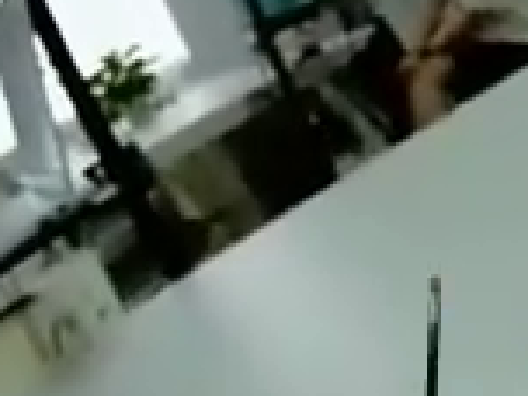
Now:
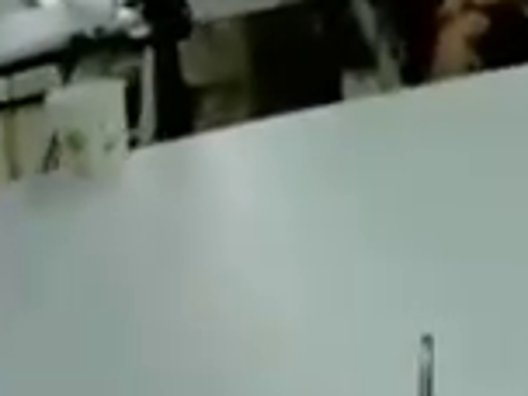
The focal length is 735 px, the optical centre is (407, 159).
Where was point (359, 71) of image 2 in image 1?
[350, 150]
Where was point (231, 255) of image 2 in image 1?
[234, 383]
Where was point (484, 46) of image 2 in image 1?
[454, 85]
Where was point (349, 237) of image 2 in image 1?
[339, 330]
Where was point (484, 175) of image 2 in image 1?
[455, 222]
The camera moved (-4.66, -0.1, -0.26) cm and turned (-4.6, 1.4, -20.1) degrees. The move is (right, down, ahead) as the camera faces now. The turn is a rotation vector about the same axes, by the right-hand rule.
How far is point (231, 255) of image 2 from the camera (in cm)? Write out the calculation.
Same point in image 1: (234, 383)
Lens distortion: too large to triangulate
Depth ≈ 45.6 cm
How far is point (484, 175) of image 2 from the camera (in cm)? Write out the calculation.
Same point in image 1: (455, 222)
Lens distortion: small
With the camera's turn undone = (455, 222) rotated by (4.6, -1.4, 20.1) degrees = (423, 173)
Parallax in x = 423 - 484 = -61 px
Pixels from centre = 423 - 407 = 16 px
Depth = (focal length * move right - pixels from centre * move ahead) / parallax = (735 * (-4.66) - 16 * (-0.26)) / (-61) = (-3425.1 - (-4.16)) / (-61) = -3420.94 / (-61) = 56.1 cm
